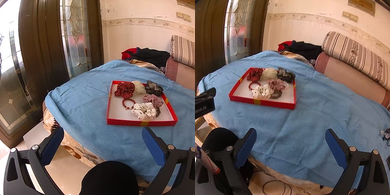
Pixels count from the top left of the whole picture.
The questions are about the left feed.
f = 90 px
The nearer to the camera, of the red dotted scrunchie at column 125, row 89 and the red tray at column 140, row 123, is the red tray.
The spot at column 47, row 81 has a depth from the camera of 79cm.
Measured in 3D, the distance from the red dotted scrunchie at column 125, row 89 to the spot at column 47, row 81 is 74cm.
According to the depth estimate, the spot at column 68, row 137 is 35cm from the camera.
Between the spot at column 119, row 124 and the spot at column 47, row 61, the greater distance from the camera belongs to the spot at column 47, row 61.
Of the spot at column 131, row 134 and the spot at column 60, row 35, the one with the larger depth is the spot at column 60, row 35.
